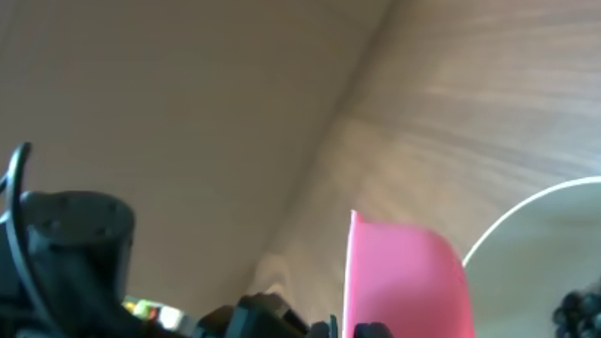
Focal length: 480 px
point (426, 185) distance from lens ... 53.1 centimeters
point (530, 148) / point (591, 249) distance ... 17.5 centimeters
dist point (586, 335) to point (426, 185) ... 30.6 centimeters
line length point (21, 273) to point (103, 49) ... 66.0 centimeters
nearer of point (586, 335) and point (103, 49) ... point (586, 335)
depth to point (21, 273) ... 26.7 centimeters
